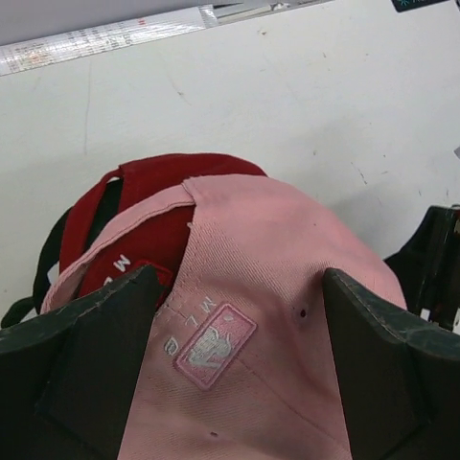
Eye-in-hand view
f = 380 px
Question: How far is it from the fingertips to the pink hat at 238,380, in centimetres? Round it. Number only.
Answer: 4

